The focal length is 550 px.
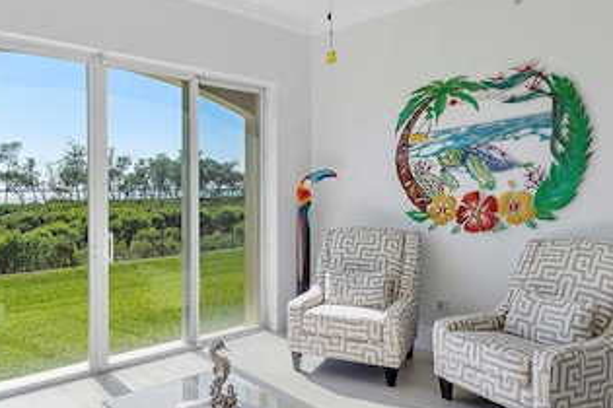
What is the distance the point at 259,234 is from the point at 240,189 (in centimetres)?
44

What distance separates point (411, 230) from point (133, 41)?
2496 mm

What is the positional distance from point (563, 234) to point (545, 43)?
1.23 m

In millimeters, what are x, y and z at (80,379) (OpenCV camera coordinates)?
(-1475, 1143, 3408)

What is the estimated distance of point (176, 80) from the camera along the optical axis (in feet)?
13.5

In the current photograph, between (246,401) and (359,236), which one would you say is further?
(359,236)

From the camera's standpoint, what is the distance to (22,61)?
318cm

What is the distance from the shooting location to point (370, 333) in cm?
359

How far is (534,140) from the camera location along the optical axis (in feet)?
12.6

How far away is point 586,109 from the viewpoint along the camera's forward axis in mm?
3678

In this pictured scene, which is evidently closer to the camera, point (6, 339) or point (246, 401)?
point (246, 401)

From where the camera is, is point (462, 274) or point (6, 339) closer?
point (6, 339)

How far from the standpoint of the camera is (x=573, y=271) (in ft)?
11.2

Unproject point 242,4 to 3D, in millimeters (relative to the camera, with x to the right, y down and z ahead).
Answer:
(-528, -1583, 4270)

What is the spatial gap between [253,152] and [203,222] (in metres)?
0.83

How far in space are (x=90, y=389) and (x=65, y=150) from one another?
1.53 m

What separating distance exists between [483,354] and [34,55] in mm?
3168

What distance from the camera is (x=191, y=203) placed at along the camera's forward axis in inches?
165

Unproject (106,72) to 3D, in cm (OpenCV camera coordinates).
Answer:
(-138, -90, 358)

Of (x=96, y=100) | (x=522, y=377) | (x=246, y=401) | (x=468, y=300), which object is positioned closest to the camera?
(x=246, y=401)

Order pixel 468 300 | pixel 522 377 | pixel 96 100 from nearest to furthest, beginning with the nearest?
pixel 522 377
pixel 96 100
pixel 468 300

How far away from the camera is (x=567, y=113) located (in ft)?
12.2

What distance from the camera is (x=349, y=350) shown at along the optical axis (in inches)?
144
